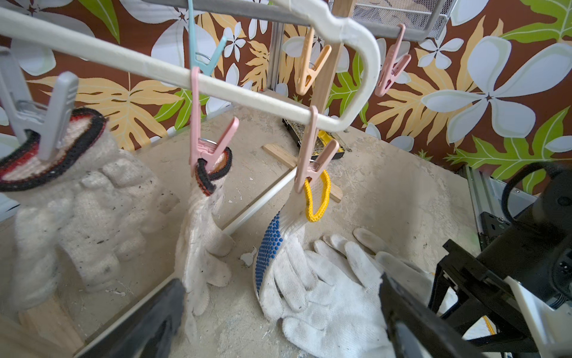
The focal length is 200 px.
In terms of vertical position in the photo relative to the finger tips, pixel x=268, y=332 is further down.
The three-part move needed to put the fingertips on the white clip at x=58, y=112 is 5.0 inches left, 2.6 inches up and 2.1 inches forward.
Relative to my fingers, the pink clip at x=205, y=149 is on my left.
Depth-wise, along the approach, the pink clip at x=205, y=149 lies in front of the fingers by 3.3 inches.
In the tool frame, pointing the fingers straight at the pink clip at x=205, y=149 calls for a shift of 2.4 inches left and 1.4 inches up.
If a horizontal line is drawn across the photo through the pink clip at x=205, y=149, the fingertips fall below it.
